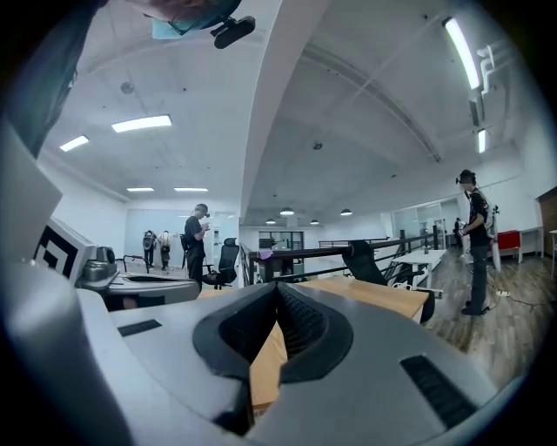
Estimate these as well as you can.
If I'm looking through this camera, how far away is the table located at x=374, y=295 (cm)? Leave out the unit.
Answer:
63.7
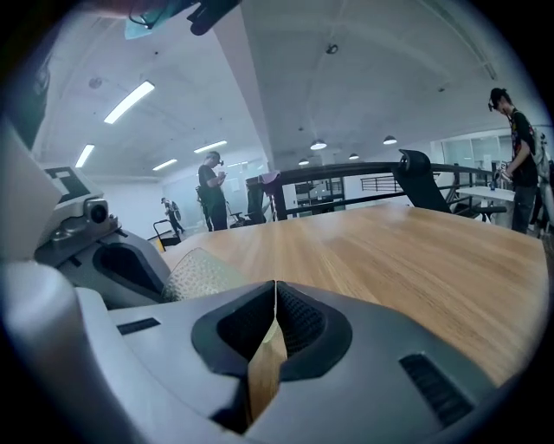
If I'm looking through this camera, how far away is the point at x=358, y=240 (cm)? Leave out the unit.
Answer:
31.4
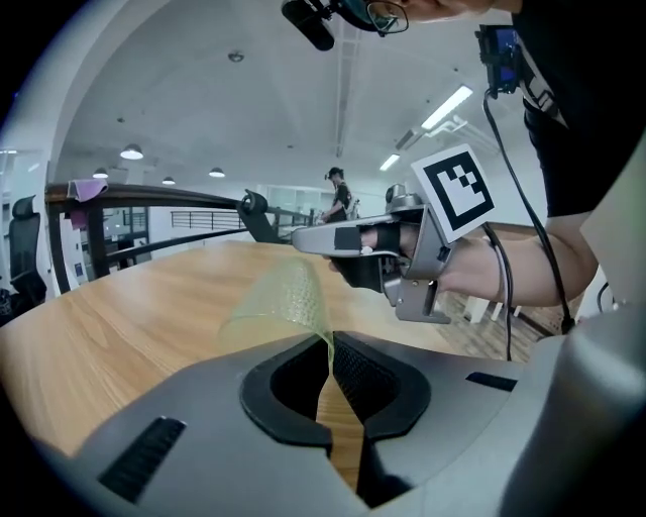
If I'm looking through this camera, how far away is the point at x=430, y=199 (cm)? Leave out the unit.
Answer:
9.5
